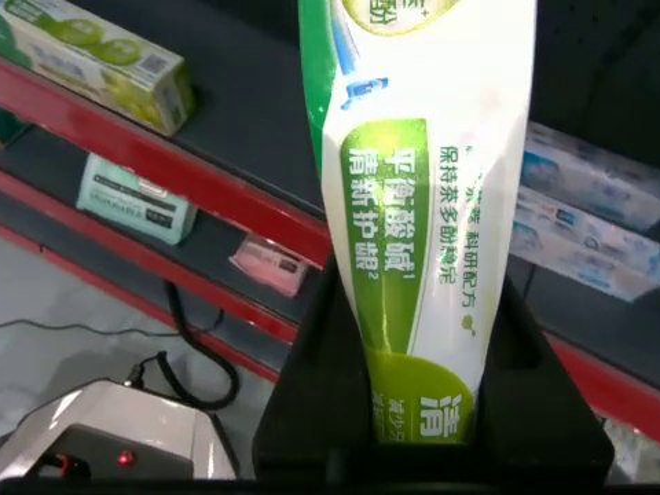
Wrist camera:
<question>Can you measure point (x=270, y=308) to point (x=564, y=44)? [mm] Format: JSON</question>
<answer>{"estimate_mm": 534}</answer>
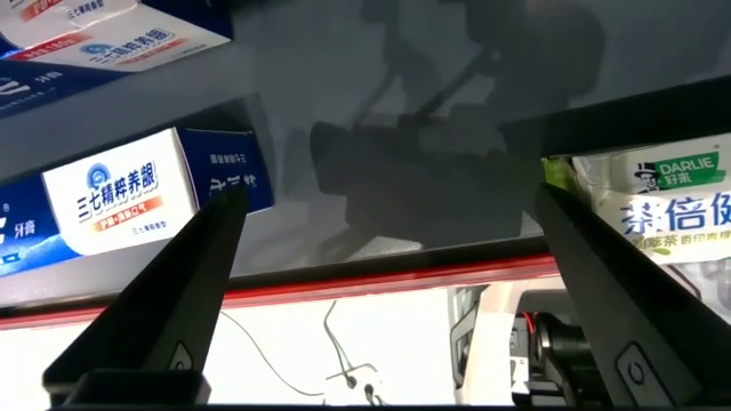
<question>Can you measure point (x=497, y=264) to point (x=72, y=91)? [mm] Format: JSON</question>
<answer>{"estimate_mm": 253}</answer>
